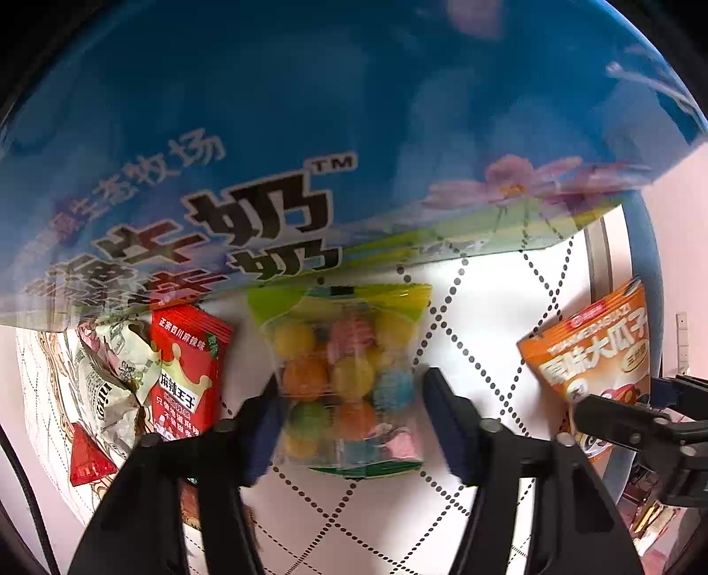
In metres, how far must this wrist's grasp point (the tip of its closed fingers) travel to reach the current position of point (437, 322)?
0.053

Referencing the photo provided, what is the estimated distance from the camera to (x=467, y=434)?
75 mm

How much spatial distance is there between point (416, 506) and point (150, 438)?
0.148 meters

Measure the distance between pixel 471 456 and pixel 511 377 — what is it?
91 mm

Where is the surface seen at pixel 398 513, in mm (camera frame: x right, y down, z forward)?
(29, 131, 128)

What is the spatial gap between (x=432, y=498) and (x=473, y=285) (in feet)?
0.432

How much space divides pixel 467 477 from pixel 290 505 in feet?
0.394

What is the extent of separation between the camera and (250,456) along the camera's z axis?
2.71 inches

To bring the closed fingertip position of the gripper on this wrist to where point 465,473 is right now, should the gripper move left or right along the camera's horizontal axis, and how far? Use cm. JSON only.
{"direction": "right", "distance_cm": 3.6}

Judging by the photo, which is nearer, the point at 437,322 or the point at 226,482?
the point at 226,482

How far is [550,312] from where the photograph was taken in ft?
0.464

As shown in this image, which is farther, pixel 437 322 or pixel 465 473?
pixel 437 322

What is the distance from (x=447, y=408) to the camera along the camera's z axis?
93 mm

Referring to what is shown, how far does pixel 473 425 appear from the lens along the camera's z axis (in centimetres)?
7.9

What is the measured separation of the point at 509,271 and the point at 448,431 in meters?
0.105

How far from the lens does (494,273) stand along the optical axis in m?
0.144

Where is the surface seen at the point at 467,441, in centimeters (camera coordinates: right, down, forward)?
(3.7, 4.5, 7.3)

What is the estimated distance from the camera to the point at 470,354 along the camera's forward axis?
14.0 centimetres

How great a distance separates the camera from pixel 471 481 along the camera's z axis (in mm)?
64

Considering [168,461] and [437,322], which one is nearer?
[168,461]

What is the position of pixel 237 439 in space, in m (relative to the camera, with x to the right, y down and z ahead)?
(-0.036, 0.044, 0.073)

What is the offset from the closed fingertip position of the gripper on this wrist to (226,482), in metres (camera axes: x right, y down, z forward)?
(-0.032, 0.012, -0.078)

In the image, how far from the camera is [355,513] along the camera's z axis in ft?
0.425
